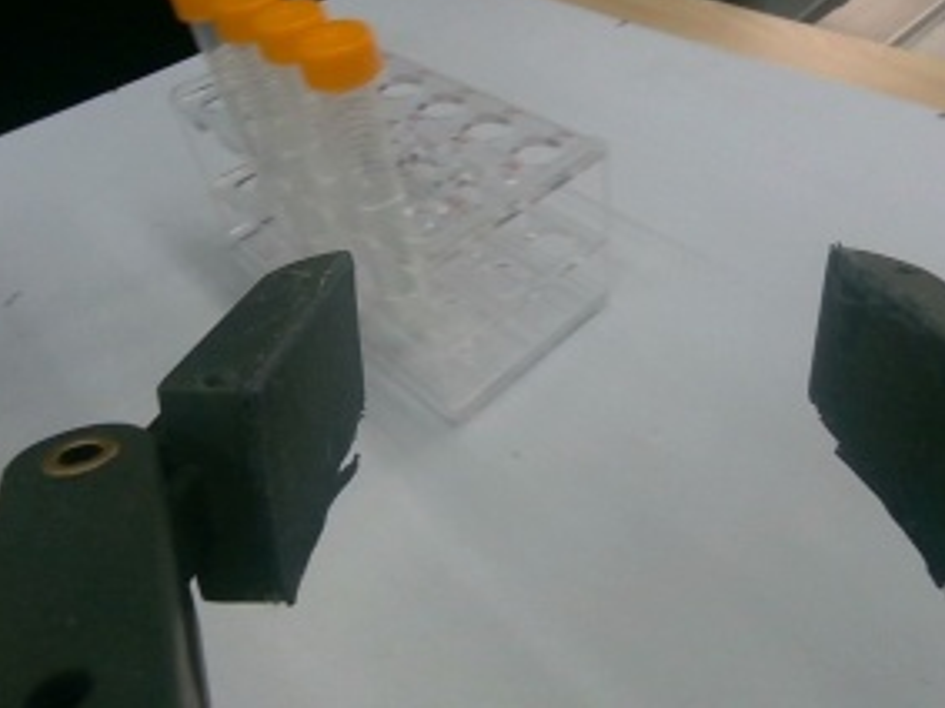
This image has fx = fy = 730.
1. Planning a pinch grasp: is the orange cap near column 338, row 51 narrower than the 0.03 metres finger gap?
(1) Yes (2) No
(1) Yes
